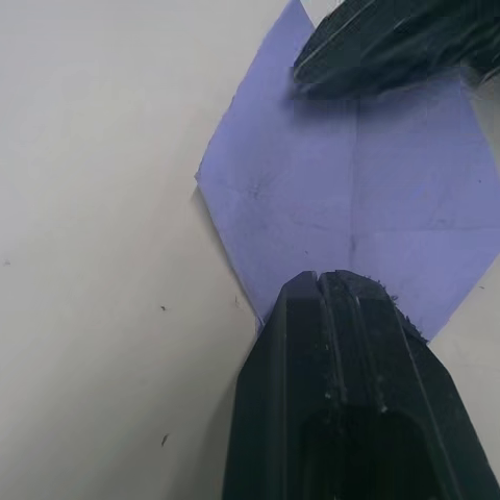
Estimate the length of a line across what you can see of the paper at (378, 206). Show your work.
Physical span ≈ 8.3 cm
Endpoints: (216, 130), (492, 260)
Span in the image = √((492 - 216)² + (260 - 130)²) = 305 px
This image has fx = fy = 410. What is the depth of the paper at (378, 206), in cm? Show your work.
Depth = focal length · physical span / span in the image = 410 · 8.3 / 305 = 11.2 cm
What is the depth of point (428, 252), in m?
0.106
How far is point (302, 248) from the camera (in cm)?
10.2
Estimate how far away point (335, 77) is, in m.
0.110
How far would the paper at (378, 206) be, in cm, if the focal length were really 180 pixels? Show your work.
Depth = focal length · physical span / span in the image = 180 · 8.3 / 305 = 4.9 cm
